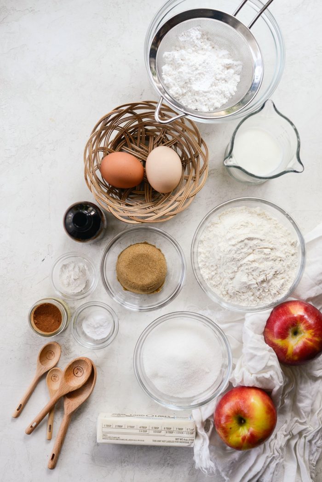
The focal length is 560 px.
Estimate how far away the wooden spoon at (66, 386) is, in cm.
69.7
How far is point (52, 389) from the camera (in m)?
0.70
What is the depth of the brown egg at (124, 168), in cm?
65.1
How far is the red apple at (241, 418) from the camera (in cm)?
64.6
